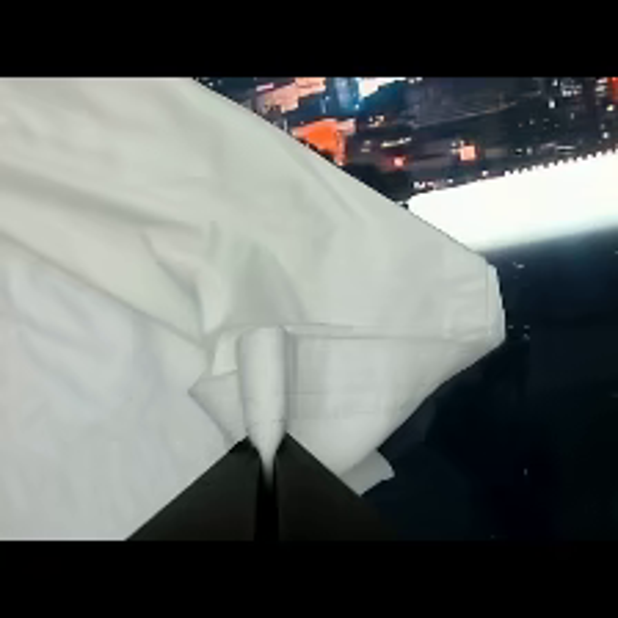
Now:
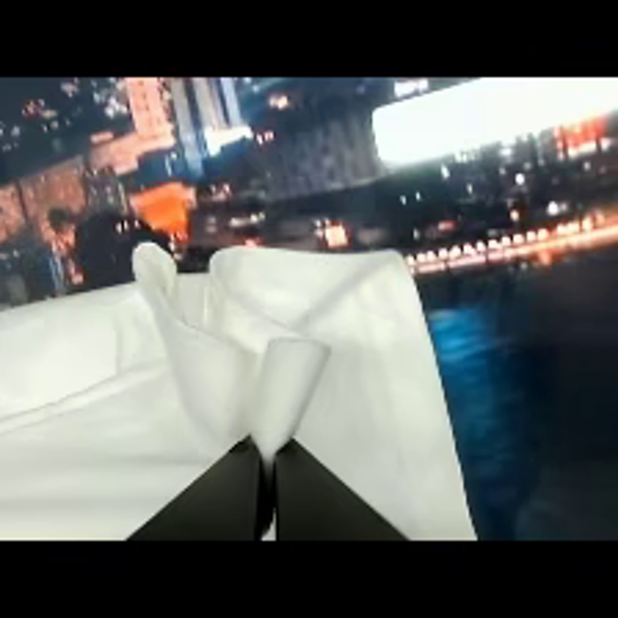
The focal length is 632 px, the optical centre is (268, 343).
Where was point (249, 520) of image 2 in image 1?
on the gripper
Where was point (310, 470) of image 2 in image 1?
on the gripper
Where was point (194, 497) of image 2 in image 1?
on the gripper
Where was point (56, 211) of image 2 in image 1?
hidden
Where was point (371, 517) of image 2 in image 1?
on the gripper
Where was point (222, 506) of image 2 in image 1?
on the gripper
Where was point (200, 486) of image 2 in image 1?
on the gripper
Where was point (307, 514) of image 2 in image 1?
on the gripper
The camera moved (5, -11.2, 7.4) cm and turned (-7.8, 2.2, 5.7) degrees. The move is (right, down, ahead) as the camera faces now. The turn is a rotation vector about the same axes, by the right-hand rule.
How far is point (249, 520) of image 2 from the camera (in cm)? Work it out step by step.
Match in image 1: it moves with the camera, so can't triangulate
Estimated depth ≈ 14.9 cm
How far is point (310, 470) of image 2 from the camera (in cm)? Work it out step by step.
Match in image 1: it moves with the camera, so can't triangulate
Estimated depth ≈ 16.0 cm
